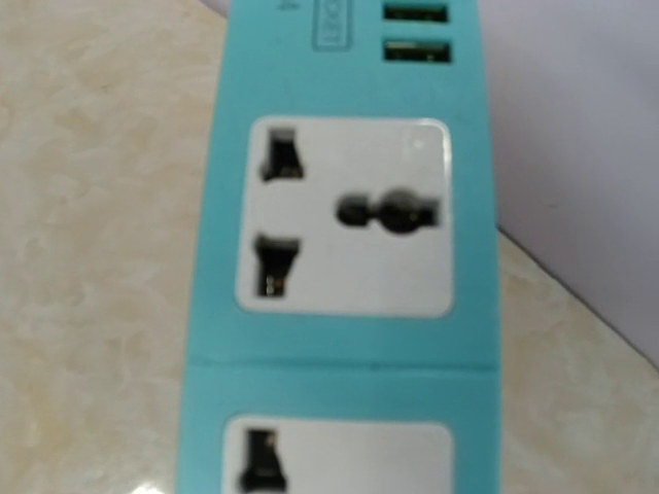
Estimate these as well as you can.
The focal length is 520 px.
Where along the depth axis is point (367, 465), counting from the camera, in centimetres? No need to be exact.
7 cm.

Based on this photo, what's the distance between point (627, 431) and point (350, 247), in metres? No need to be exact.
About 0.19 m.

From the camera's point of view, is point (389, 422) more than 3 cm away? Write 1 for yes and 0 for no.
1

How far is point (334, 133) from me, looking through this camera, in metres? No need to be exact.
I'd say 0.09 m.

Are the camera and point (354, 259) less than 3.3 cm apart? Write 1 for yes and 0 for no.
0

